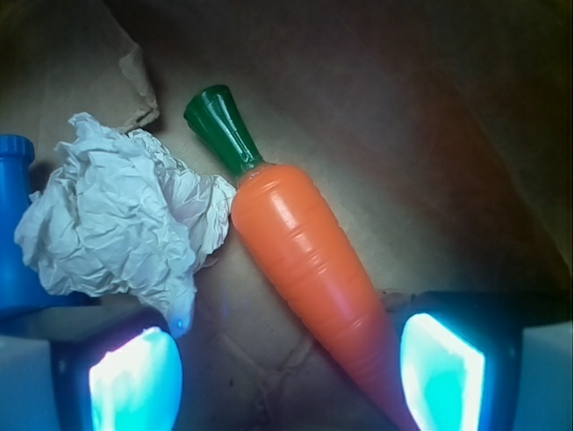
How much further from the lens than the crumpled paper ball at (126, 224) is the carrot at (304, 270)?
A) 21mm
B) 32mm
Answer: A) 21mm
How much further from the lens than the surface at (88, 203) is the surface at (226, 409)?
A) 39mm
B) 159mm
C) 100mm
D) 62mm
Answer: A) 39mm
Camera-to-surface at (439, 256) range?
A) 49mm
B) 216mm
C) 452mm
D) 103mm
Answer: D) 103mm
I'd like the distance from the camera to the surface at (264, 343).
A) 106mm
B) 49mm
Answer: A) 106mm
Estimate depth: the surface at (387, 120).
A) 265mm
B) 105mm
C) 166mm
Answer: B) 105mm
